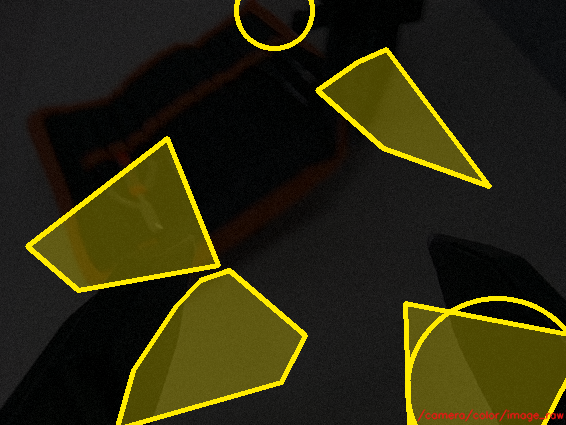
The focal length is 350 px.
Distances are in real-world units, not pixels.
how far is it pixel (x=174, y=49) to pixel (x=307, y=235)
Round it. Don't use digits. Eight inches.
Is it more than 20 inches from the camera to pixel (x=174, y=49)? No.
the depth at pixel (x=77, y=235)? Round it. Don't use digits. Nine inches.
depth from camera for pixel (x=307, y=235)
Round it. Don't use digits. Seven inches.
